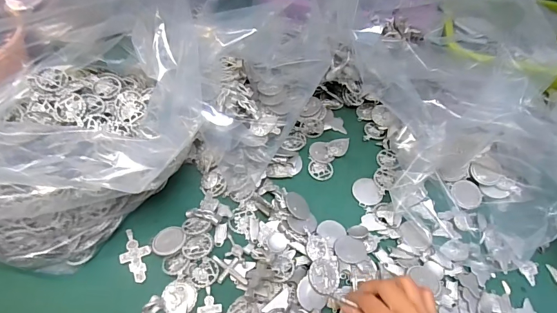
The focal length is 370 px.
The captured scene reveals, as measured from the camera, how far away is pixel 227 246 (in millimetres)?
436

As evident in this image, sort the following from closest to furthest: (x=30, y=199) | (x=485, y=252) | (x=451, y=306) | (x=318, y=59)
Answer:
(x=30, y=199) < (x=451, y=306) < (x=485, y=252) < (x=318, y=59)

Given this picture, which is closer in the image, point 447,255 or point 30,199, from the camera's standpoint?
point 30,199

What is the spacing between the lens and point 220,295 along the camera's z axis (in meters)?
0.41

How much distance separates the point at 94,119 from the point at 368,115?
38.0 centimetres

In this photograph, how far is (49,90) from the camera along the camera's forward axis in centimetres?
43.4

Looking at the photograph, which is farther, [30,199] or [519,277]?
[519,277]

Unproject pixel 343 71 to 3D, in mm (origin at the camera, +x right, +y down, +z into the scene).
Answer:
(95, -124, 536)

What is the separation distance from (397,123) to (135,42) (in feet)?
1.22

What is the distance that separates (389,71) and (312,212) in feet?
0.81

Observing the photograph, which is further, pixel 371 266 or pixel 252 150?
pixel 252 150

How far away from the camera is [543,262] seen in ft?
1.50

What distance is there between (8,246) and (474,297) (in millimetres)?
497

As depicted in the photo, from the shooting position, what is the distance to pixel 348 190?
49.4cm

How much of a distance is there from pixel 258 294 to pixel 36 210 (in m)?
0.24

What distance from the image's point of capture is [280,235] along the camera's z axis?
441 millimetres

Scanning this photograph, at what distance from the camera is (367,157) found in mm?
526

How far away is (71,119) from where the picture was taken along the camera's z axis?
16.31 inches

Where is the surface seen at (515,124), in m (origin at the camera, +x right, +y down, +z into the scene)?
(0.291, -0.039, 0.452)

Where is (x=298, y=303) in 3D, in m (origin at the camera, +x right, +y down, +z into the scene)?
(0.022, 0.159, 0.398)

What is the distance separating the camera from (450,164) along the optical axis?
0.50 meters

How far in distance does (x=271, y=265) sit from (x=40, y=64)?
0.36 m

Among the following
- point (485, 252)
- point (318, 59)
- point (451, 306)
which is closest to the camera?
point (451, 306)
